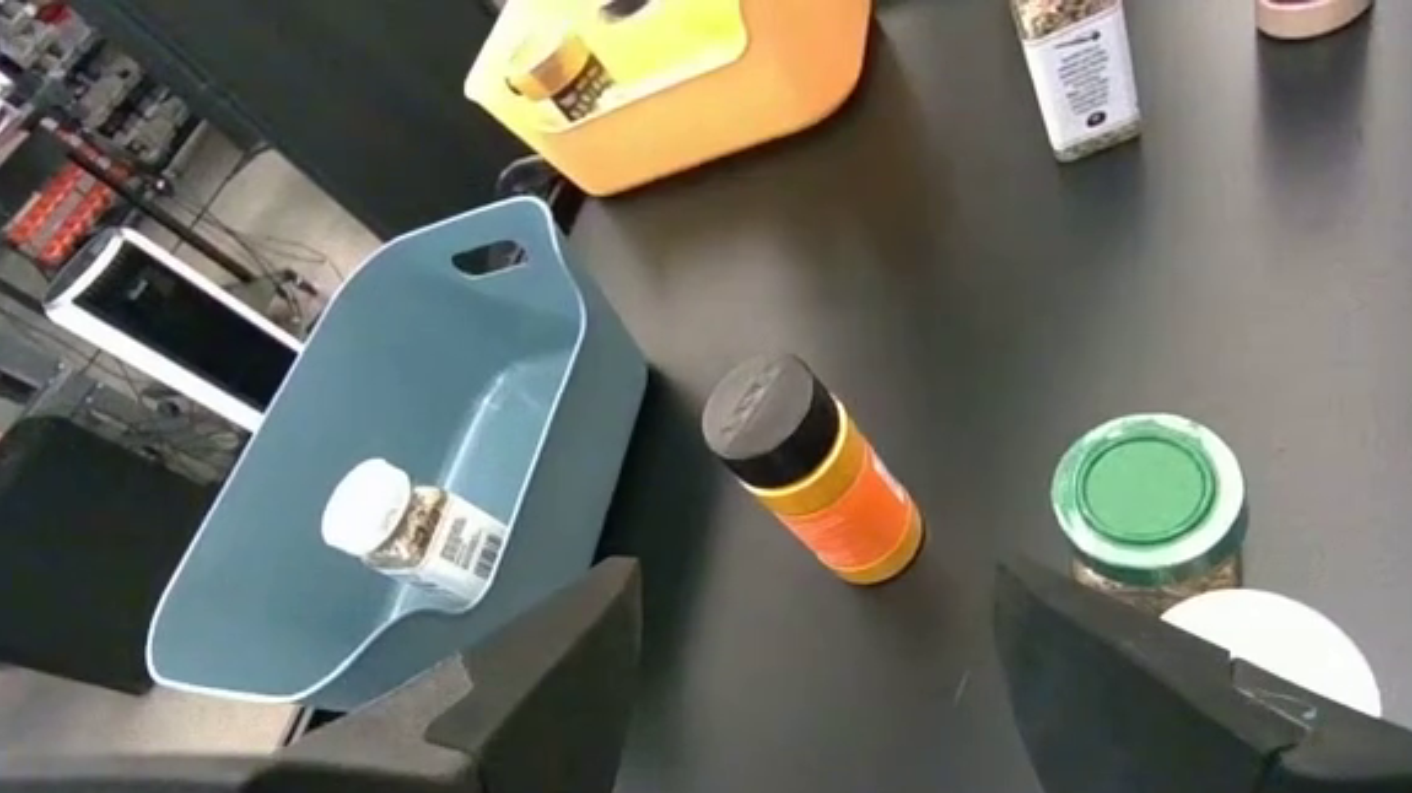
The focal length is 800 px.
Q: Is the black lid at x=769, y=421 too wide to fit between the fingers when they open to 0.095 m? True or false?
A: false
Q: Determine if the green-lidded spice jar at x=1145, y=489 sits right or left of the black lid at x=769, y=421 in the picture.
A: right
